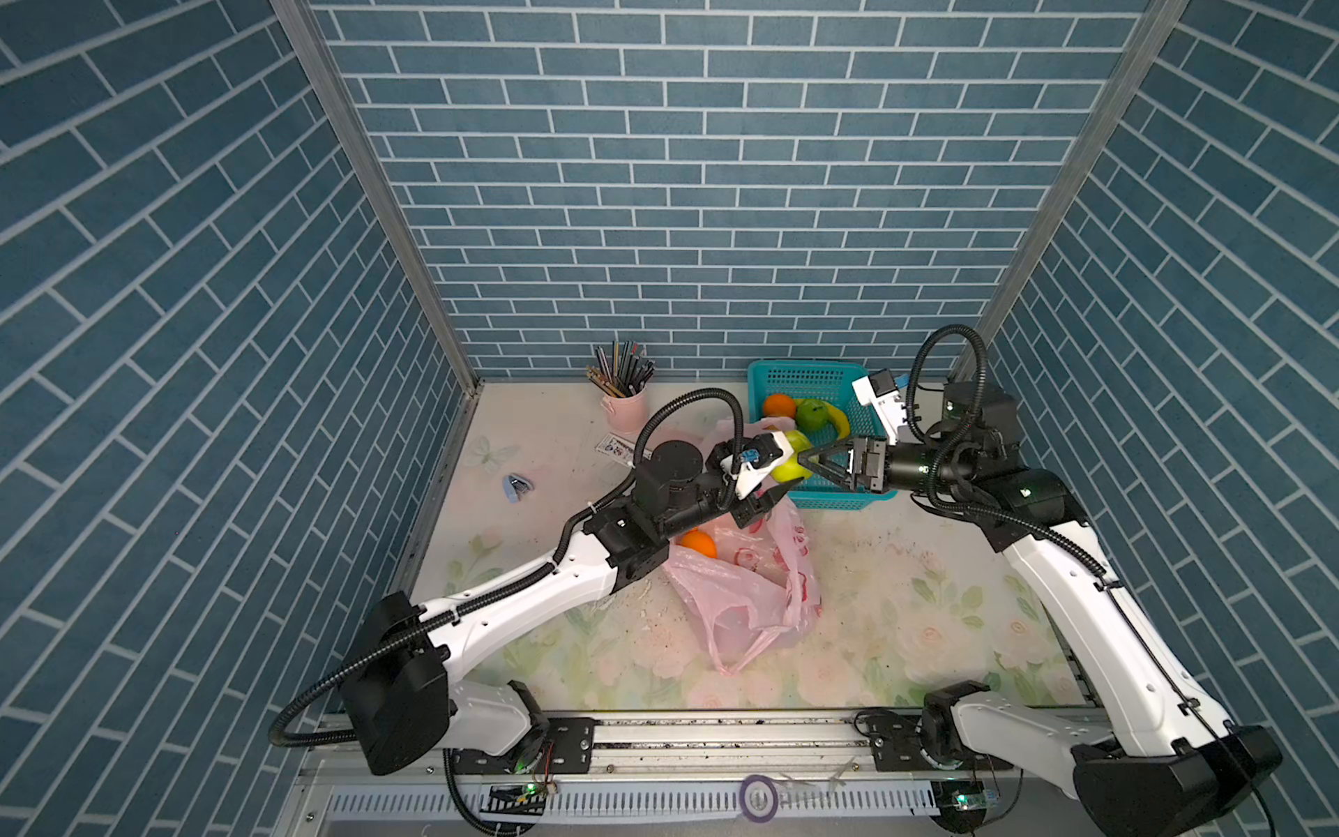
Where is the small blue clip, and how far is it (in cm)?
(515, 485), 102.2 cm
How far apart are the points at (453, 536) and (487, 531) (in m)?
0.06
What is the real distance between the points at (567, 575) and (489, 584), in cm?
7.1
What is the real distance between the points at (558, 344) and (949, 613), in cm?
96.4
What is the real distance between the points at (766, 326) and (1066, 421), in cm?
59.2
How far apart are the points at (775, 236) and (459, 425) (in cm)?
82.7
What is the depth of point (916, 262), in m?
1.03
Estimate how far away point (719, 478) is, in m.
0.63
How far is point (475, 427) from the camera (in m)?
1.15
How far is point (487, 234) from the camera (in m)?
0.98
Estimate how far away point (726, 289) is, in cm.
107.1
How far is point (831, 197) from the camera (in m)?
0.93
